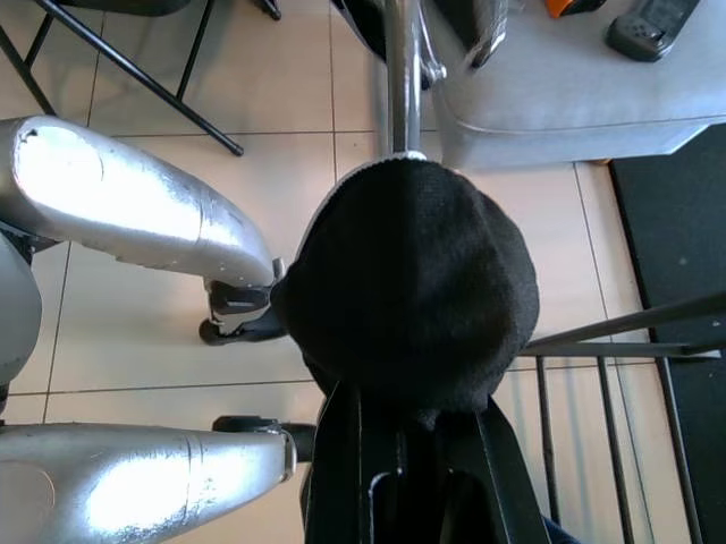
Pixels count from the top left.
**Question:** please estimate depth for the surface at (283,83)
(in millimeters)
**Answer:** ~1061 mm

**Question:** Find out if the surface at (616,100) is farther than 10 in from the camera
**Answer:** yes

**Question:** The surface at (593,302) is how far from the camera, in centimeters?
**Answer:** ~91.1 cm

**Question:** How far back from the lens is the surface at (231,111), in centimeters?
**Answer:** ~103.0 cm

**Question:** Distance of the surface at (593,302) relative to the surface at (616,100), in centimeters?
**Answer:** ~40.7 cm

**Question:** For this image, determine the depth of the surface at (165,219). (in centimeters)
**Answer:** ~36.6 cm

